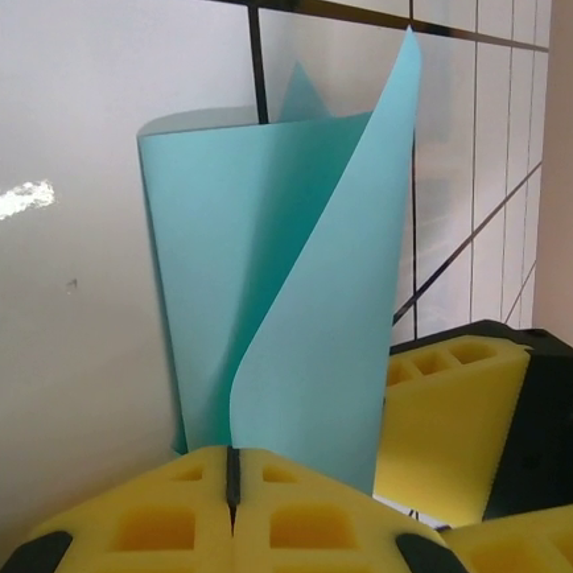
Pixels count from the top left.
How does the arm need to move the fingertips, in the gripper frame, to reach the slim light turquoise paper plane at pixel (276, 218), in cm?
0.8 cm right / 3.9 cm up / 2.8 cm forward
